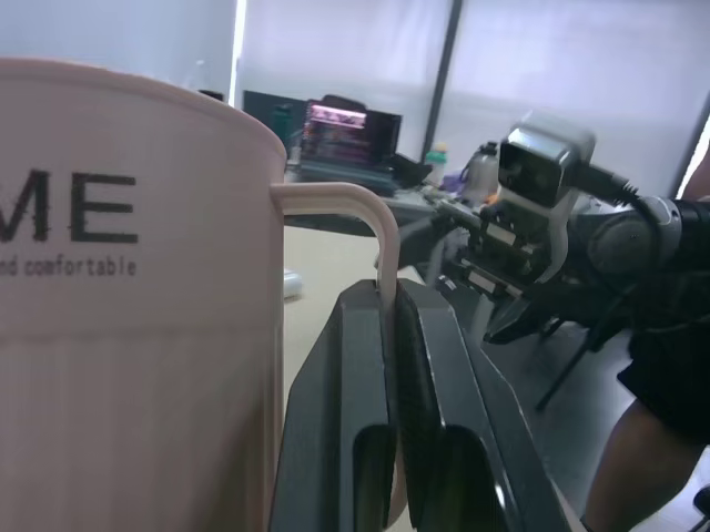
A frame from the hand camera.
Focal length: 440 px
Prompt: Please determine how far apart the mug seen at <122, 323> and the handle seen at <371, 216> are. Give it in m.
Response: approximately 0.054 m

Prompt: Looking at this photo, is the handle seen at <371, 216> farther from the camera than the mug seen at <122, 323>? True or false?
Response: true

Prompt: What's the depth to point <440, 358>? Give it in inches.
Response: approximately 2.6 in

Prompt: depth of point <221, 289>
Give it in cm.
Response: approximately 8.4 cm

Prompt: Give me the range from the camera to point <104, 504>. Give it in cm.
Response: approximately 7.7 cm

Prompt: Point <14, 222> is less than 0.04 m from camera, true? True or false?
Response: false

